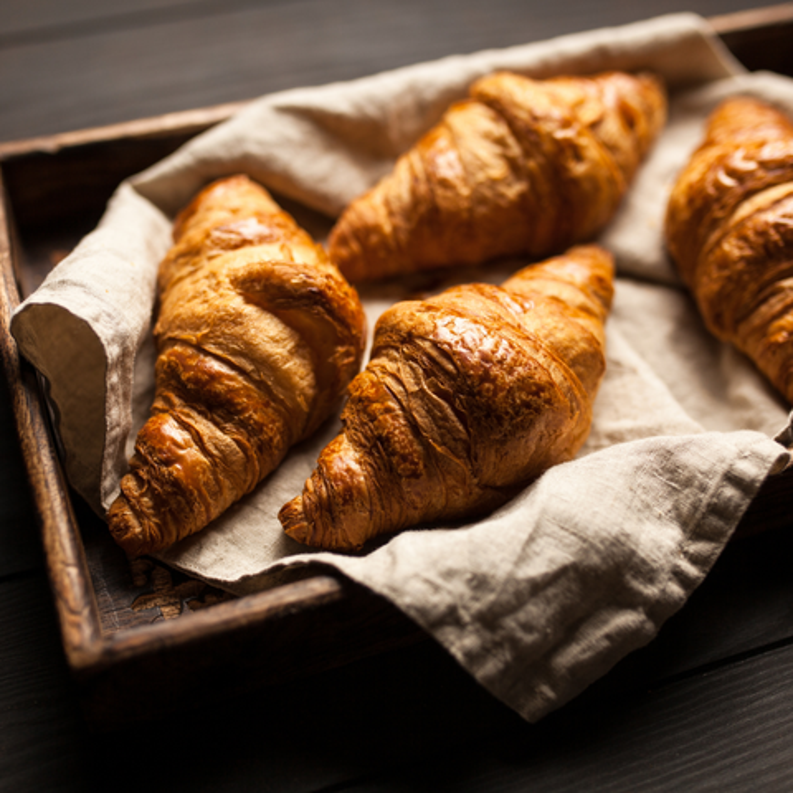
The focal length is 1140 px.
- depth to pixel (736, 636): 35.9 centimeters
- dist the baked pastry crust located at (233, 360) to pixel (729, 385): 17.9 centimeters
- Distance (pixel (215, 324), pixel (736, 636)): 19.3 centimeters
